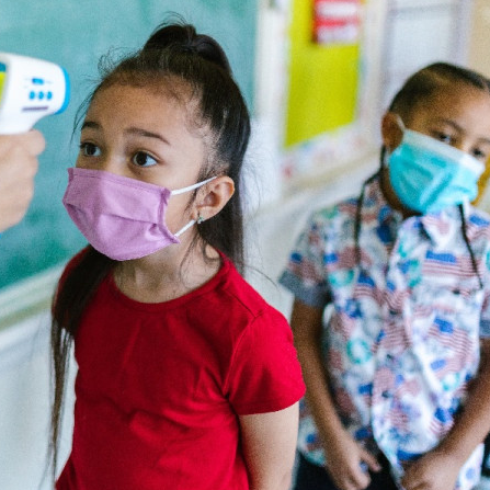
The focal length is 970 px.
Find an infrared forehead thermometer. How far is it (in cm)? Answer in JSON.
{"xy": [15, 93], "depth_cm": 82.3}
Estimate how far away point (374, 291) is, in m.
1.145
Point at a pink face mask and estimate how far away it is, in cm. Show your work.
Pixel: (121, 213)
Endpoints: (65, 193), (182, 232)
Apparent span = √((182 - 65)² + (232 - 193)²) = 123 px
Real span ≈ 11.7 cm
Depth = focal length · real span / apparent span = 970 · 11.7 / 123 = 92.3 cm
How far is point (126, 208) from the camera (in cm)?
91.4
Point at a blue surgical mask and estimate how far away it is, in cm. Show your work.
Pixel: (432, 173)
Endpoints: (388, 157), (477, 191)
Apparent span = √((477 - 388)² + (191 - 157)²) = 95 px
Real span ≈ 11.0 cm
Depth = focal length · real span / apparent span = 970 · 11.0 / 95 = 112.3 cm
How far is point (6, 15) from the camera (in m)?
1.151
